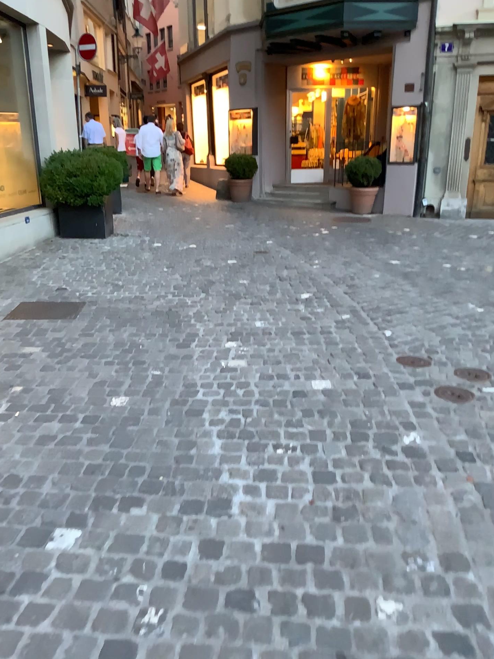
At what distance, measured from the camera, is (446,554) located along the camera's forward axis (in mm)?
1783

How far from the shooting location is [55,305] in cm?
442

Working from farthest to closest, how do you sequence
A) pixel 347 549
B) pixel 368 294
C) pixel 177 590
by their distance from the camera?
1. pixel 368 294
2. pixel 347 549
3. pixel 177 590

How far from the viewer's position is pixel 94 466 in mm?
2253

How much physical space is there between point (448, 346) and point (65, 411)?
2413 mm

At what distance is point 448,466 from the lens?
7.45ft

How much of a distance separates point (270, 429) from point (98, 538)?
3.20 feet

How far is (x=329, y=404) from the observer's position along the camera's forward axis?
2.82 meters

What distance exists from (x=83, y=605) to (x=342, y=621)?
2.39ft

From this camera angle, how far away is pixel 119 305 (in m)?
4.46

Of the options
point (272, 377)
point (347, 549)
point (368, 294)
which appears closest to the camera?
point (347, 549)

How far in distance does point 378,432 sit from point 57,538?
144 cm

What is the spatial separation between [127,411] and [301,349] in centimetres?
128

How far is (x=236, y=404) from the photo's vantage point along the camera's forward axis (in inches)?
111

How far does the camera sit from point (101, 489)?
6.90ft

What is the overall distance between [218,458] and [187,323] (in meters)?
1.83

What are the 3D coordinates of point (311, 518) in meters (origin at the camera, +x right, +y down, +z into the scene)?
(0.23, 0.67, 1.96)

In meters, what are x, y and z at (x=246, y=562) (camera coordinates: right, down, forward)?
(0.00, 0.73, 1.75)

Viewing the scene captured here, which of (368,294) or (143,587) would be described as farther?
(368,294)

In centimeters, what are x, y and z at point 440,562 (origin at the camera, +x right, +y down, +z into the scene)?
(61, 73, 175)

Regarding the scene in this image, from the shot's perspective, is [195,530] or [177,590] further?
[195,530]

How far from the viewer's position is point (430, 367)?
3276 mm

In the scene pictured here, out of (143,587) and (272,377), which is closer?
(143,587)
